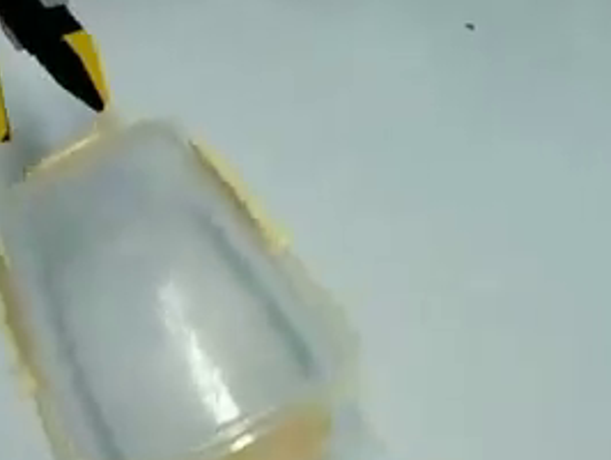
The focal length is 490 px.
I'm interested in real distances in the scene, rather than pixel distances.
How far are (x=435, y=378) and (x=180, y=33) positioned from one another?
1.313ft

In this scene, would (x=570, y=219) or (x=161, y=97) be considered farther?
(x=161, y=97)

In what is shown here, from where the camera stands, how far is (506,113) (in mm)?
343

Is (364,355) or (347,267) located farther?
(347,267)

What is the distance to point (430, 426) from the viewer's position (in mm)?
203

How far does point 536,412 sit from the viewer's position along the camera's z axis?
0.202 meters

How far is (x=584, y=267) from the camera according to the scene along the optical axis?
25.3cm

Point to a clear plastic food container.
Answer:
(157, 325)

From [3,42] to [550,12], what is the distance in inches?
26.42

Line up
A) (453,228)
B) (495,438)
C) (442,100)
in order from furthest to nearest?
(442,100)
(453,228)
(495,438)

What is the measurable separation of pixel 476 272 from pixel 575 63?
0.936ft

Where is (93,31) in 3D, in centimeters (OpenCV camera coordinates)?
(-23.3, -23.3, 48.7)

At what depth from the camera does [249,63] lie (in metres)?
0.401

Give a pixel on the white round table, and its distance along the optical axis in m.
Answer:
(552, 164), 0.307 m

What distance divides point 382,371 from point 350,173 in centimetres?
13.2

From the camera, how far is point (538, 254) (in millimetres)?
261

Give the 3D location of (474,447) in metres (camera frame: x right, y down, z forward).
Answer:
(0.079, 0.094, 0.195)

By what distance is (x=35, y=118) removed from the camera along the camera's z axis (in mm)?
380

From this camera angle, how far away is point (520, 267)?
25.5cm
